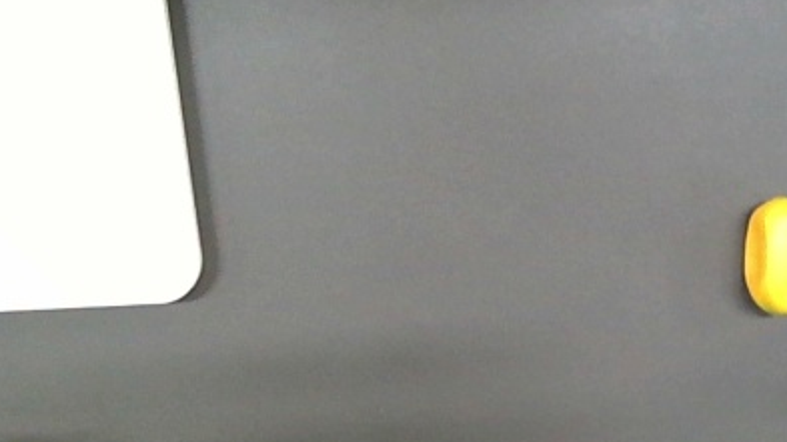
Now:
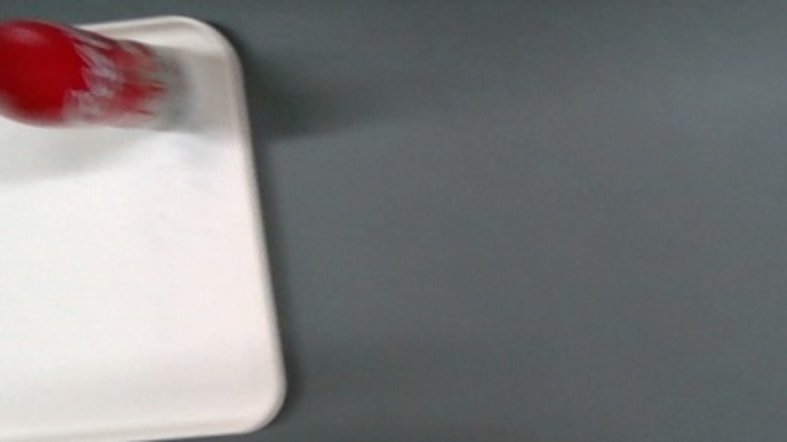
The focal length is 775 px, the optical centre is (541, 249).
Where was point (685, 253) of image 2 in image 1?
[556, 159]
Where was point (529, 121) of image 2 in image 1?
[420, 36]
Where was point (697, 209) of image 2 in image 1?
[567, 120]
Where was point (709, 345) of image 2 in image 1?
[576, 243]
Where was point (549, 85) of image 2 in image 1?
[438, 4]
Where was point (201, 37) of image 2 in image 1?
out of view
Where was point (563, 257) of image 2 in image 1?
[448, 159]
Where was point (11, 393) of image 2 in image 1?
out of view
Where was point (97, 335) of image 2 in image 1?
[44, 214]
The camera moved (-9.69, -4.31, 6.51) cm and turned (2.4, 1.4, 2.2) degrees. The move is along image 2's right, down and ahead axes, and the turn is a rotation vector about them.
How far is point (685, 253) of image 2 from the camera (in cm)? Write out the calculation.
Match in image 1: (556, 159)
Lens distortion: small
With the camera's turn undone = (556, 159) rotated by (-2.4, -1.4, -2.2) degrees = (534, 192)
Shift in x = 534 - 685 = -151 px
Pixels from centre = 534 - 541 = -7 px
Depth = (focal length · move right - pixels from centre · move ahead) / shift = (775 · (-9.69) - (-7) · 6.51) / (-151) = (-7509.75 - (-45.57)) / (-151) = -7464.18 / (-151) = 49.4 cm
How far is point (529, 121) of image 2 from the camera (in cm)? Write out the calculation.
Match in image 1: (420, 36)
Lens distortion: small
With the camera's turn undone = (420, 36) rotated by (-2.4, -1.4, -2.2) degrees = (394, 75)
Shift in x = 394 - 529 = -135 px
Pixels from centre = 394 - 541 = -147 px
Depth = (focal length · move right - pixels from centre · move ahead) / shift = (775 · (-9.69) - (-147) · 6.51) / (-135) = (-7509.75 - (-956.97)) / (-135) = -6552.78 / (-135) = 48.5 cm
